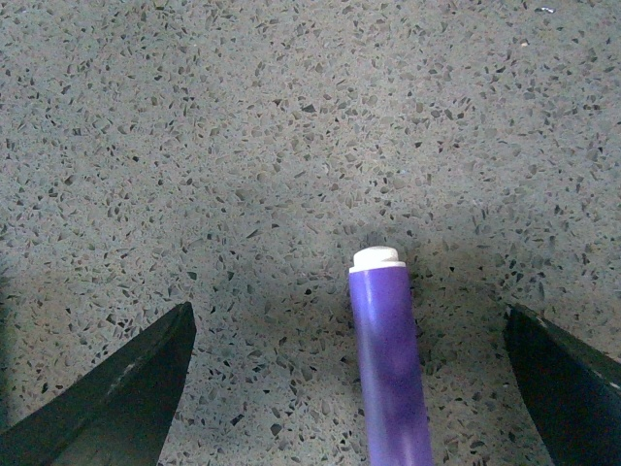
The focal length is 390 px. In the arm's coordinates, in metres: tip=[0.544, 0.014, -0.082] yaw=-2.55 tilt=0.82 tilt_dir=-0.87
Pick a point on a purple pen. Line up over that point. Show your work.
Purple pen: pixel (388, 369)
Where the gripper would land: (344, 320)
Gap right in the image ≈ 0.011 m
Gap up in the image ≈ -0.012 m
Image right, in the arm's axes = (cos(yaw), sin(yaw)) = (cos(-2.55), sin(-2.55)) = (-0.830, -0.558)
Image up, in the arm's axes = (-sin(yaw), cos(yaw)) = (0.558, -0.830)
Move = gap right * image right + gap up * image up = 0.011 * (-0.830, -0.558) + (-0.012) * (0.558, -0.830) = (-0.016, 0.004) m
Target = tip + move = (0.544, 0.014) + (-0.016, 0.004) = (0.528, 0.018) m
Length of the move = sqrt((-0.016)^2 + 0.004^2) = 0.016 m
Lined up to begin with (within 0.02 m)? 0.016 < 0.02, so yes
